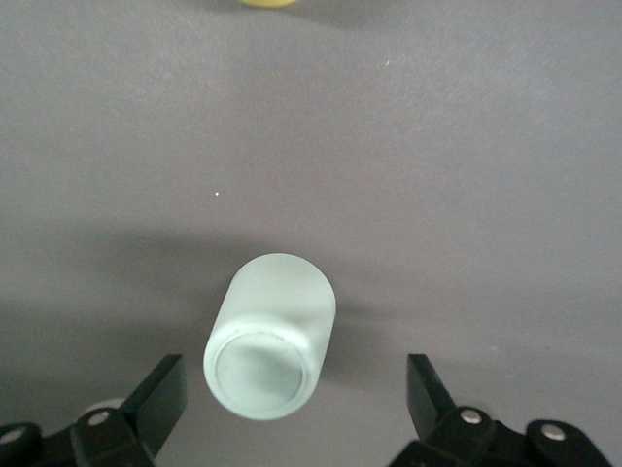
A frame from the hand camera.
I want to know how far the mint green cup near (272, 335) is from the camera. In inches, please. 6.4 inches
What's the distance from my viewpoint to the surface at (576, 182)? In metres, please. 0.243 metres
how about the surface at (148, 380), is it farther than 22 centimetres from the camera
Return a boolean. false
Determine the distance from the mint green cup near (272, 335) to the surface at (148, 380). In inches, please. 2.1 inches
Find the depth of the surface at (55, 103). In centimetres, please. 24.3 centimetres
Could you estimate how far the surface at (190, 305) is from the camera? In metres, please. 0.265 metres
